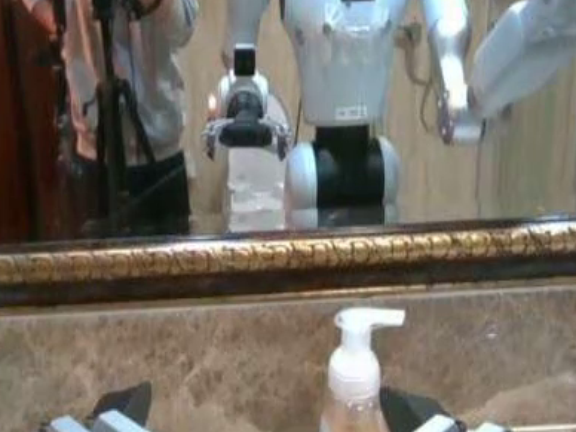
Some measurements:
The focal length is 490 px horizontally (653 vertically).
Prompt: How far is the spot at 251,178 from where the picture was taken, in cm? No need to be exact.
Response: 207 cm

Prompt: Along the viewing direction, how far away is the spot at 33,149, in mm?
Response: 1322 mm

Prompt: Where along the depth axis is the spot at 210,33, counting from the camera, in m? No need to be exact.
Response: 2.16 m

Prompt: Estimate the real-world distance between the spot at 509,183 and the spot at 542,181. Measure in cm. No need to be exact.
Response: 20 cm

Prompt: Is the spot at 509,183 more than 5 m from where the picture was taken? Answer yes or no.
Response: no

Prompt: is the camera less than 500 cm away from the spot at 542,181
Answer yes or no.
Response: yes

